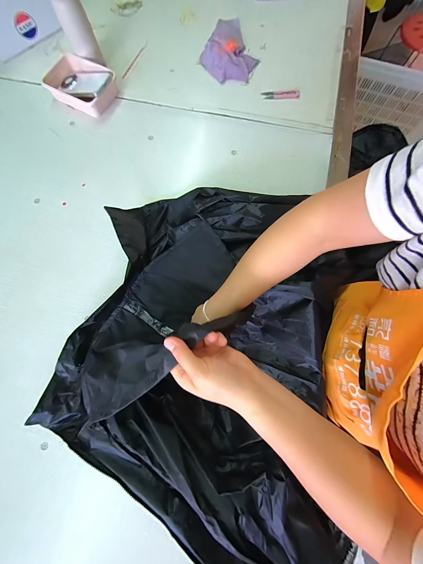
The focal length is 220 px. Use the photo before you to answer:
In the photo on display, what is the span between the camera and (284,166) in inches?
22.13

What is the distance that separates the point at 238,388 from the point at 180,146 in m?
0.582

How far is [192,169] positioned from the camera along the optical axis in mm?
556

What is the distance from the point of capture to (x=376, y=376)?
27.5cm

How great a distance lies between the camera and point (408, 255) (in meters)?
0.225

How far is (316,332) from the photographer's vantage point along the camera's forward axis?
409 millimetres

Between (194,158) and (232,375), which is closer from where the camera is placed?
(232,375)

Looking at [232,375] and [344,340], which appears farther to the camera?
[344,340]

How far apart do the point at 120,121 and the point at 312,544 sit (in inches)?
37.66

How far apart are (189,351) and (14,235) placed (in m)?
0.560

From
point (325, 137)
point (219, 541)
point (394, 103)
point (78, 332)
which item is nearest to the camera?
point (219, 541)

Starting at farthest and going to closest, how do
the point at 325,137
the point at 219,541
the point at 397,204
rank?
the point at 325,137
the point at 219,541
the point at 397,204

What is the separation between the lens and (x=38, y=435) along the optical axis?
1.406 ft

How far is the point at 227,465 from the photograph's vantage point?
368 millimetres

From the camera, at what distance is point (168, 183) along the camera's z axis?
56.3cm

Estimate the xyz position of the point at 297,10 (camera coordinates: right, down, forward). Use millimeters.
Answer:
(274, -869, 720)

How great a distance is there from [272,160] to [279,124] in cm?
11.1

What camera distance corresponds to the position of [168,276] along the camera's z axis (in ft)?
1.477

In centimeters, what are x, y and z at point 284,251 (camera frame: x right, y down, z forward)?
(9.4, -3.9, 28.9)

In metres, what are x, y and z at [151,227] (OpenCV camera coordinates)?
(-0.141, -0.128, 0.524)

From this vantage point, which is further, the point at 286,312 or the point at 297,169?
the point at 297,169

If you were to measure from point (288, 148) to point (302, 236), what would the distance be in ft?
1.396

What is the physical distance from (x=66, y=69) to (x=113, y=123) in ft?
0.639
